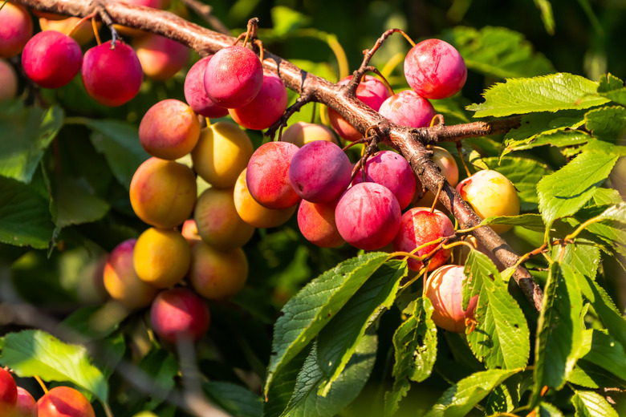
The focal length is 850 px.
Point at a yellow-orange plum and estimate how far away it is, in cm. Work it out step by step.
Location: (163, 192)
Endpoints: (153, 158), (172, 227)
Size in the image = sqrt((172 - 153)^2 + (227 - 158)^2) = 72 px
Physical size ≈ 3.7 cm
Distance from the camera = focal length * physical size / size in the image = 850 * 3.7 / 72 = 43.7 cm
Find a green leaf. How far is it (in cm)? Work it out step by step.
Location: (538, 95)
Endpoints: (465, 107), (597, 88)
Size in the image = sqrt((597 - 465)^2 + (107 - 88)^2) = 133 px
Physical size ≈ 5.4 cm
Distance from the camera = focal length * physical size / size in the image = 850 * 5.4 / 133 = 34.5 cm
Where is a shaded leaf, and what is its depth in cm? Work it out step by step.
Location: (318, 308)
Endpoints: (265, 391), (374, 252)
Size in the image = sqrt((374 - 265)^2 + (391 - 252)^2) = 177 px
Physical size ≈ 6.8 cm
Distance from the camera = focal length * physical size / size in the image = 850 * 6.8 / 177 = 32.7 cm
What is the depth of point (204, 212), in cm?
43.4
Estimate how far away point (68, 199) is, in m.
0.493
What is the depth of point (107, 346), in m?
0.468
